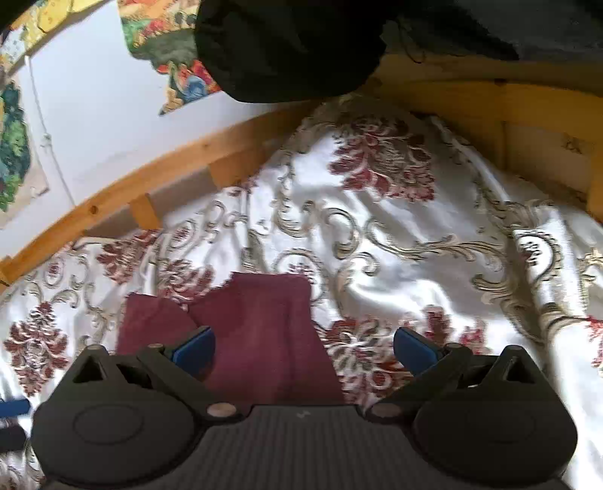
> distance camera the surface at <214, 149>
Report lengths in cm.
~50.8 centimetres
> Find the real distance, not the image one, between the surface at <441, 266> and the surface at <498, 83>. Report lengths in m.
~0.247 metres
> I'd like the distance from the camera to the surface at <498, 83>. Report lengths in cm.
~22.7 centimetres
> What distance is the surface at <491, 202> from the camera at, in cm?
~27.4 centimetres
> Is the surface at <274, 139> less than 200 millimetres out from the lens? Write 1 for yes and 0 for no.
0
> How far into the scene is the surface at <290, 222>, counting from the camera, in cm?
~38.3 centimetres
